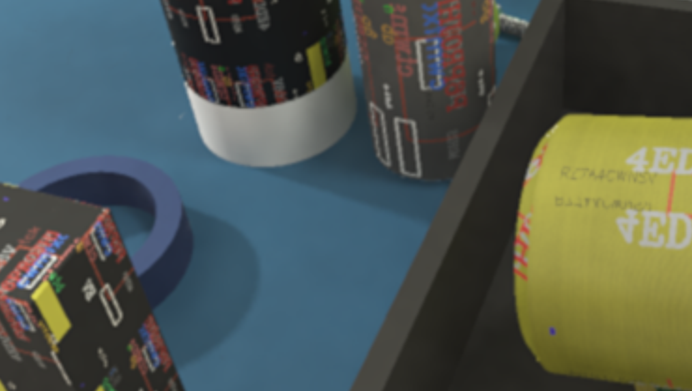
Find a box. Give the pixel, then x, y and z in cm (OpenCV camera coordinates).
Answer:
(15, 343), at (-9.1, 4.1, 29.0)

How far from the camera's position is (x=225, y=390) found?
438 mm

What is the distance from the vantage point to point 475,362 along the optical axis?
1.398 ft

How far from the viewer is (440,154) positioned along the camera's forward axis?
1.620 feet

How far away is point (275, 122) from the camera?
0.517 metres
